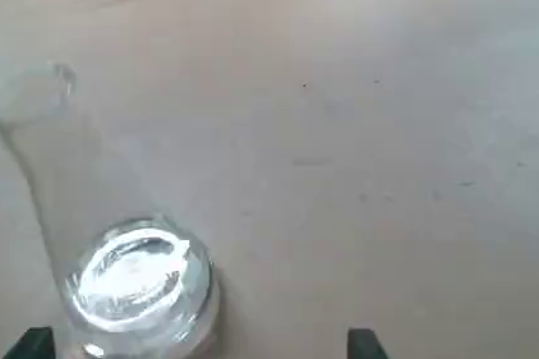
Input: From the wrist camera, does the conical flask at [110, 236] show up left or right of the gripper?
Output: Left
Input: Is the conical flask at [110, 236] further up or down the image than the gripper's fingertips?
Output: Up
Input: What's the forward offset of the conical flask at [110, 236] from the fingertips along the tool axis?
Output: 12.6 cm
